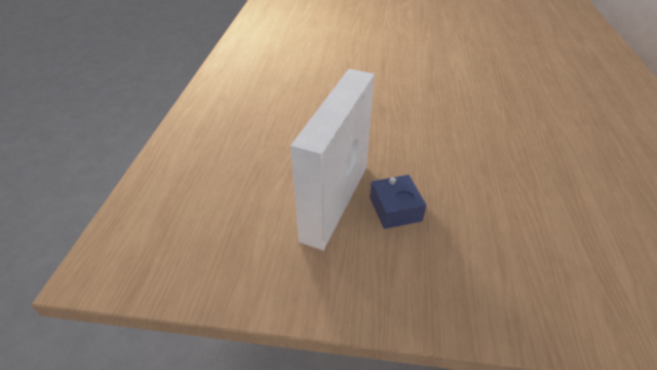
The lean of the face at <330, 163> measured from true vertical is 0 deg.
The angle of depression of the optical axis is 45 deg.
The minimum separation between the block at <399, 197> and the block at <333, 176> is 26 mm.
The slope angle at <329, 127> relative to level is 0 deg.
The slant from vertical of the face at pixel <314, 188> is 0 deg.
